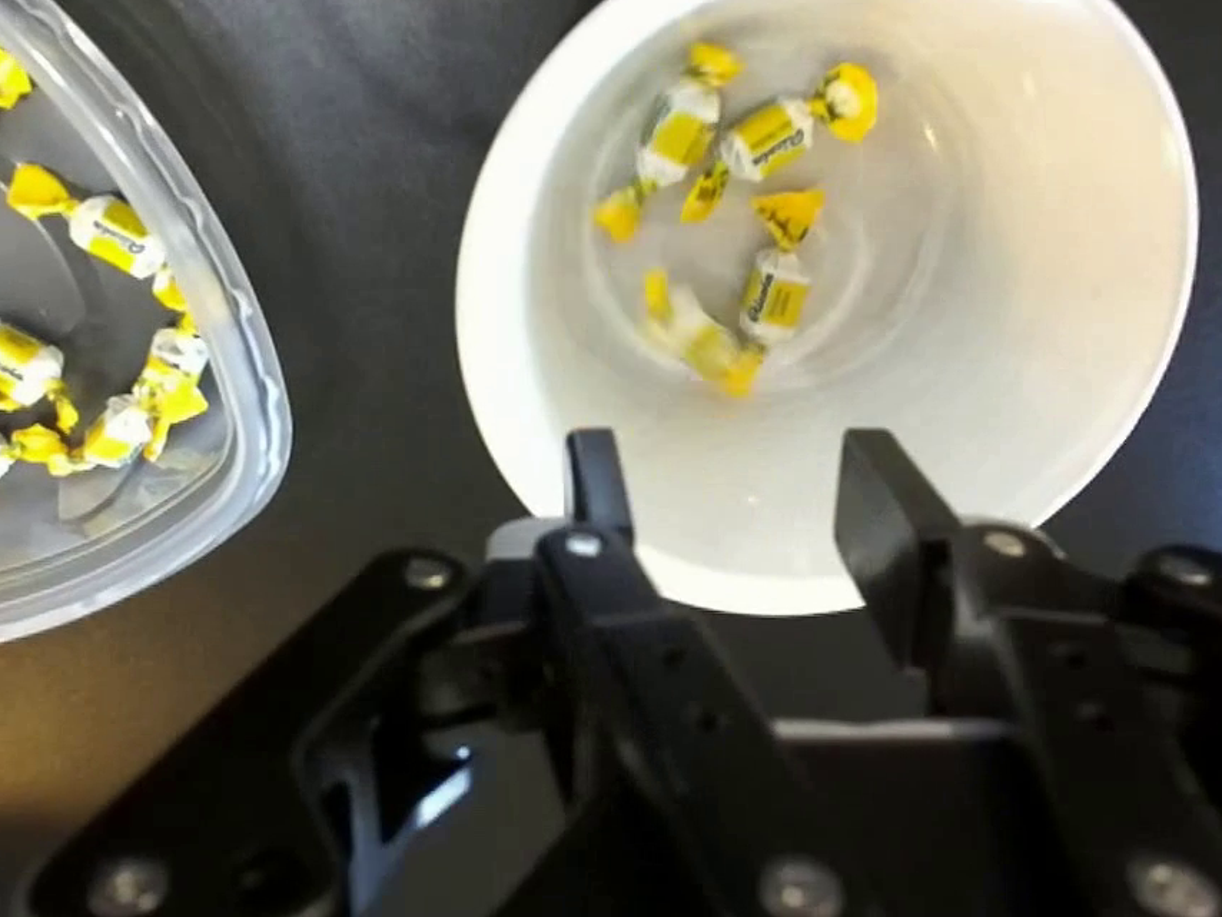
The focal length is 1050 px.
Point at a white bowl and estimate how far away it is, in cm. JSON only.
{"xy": [1003, 241], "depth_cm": 27.0}
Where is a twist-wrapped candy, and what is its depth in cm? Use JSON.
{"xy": [767, 136], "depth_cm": 26.9}
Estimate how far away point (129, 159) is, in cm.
27.2
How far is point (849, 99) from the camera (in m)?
0.27
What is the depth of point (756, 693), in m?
0.38
